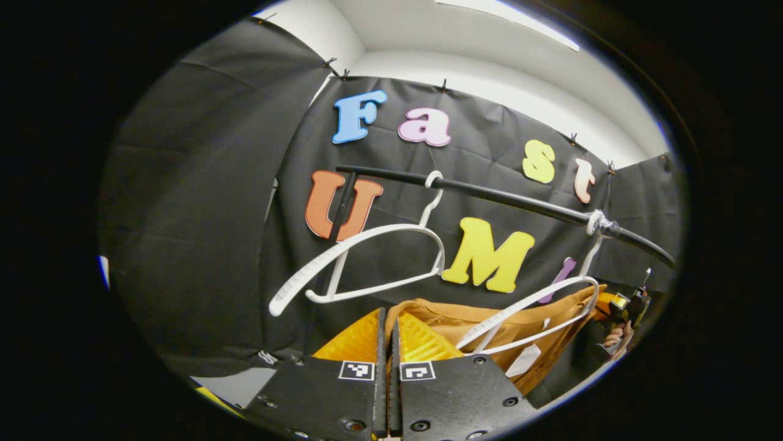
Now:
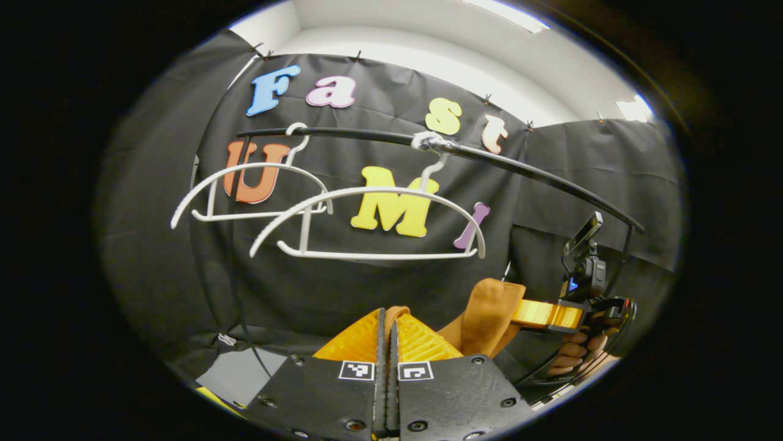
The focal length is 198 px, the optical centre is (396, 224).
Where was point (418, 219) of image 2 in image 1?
[509, 275]
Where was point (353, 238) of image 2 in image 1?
[439, 291]
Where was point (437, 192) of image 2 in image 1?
[532, 248]
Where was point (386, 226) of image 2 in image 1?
[477, 281]
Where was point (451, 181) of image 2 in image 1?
[545, 236]
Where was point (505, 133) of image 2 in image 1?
[593, 179]
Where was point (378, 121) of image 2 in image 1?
[476, 165]
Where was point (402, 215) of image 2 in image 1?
[495, 271]
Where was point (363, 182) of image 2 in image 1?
[460, 235]
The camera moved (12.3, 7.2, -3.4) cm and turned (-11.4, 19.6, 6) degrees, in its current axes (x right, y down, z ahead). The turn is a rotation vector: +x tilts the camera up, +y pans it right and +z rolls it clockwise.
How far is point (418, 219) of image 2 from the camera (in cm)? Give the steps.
Match in image 1: (509, 275)
Lens distortion: too large to triangulate
Depth by eye ≈ 86.3 cm
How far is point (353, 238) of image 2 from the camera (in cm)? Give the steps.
Match in image 1: (439, 291)
Lens distortion: too large to triangulate
Depth by eye ≈ 81.1 cm
